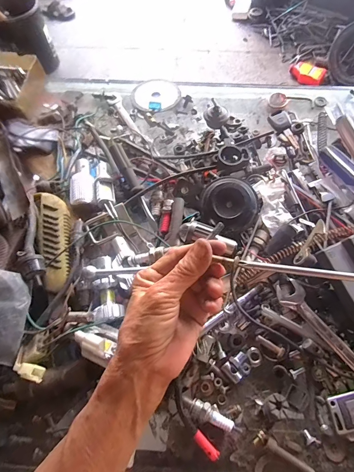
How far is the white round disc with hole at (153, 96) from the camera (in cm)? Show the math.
Opposite edges: (131, 96), (181, 96)
Physical size ≈ 7.8 cm
Size in pixels = 181 − 131 = 50 px
Focal length ≈ 300 px
Depth = focal length × physical size / size in pixels = 300 × 7.8 / 50 = 46.8 cm
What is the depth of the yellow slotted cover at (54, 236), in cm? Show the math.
Opposite edges: (50, 193), (54, 293)
Physical size ≈ 11.3 cm
Size in pixels = √((54 − 50)² + (293 − 193)²) = 100 px
Depth = focal length × physical size / size in pixels = 300 × 11.3 / 100 = 33.9 cm
